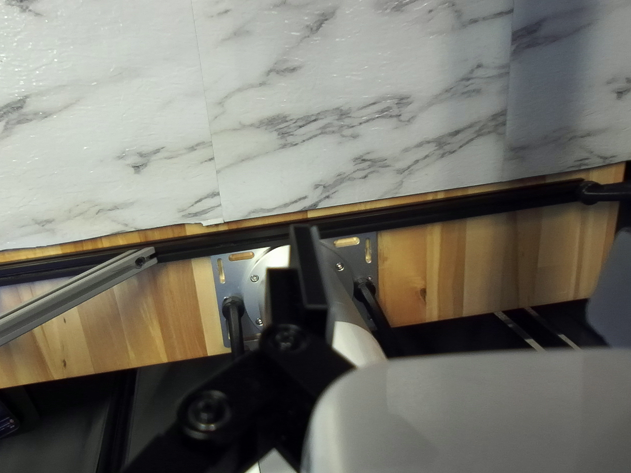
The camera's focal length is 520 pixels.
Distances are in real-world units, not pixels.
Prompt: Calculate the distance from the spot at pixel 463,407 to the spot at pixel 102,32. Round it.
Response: 49 centimeters

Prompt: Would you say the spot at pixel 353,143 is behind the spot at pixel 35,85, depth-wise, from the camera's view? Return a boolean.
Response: true

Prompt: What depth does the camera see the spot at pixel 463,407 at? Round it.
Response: 7 centimeters

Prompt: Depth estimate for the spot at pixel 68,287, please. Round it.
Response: 46 centimeters

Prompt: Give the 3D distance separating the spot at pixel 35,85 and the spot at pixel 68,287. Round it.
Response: 19 centimeters

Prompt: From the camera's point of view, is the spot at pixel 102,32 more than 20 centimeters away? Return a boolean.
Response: true

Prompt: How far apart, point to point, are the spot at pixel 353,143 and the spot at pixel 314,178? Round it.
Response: 5 centimeters

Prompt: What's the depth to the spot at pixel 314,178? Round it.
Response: 55 centimeters

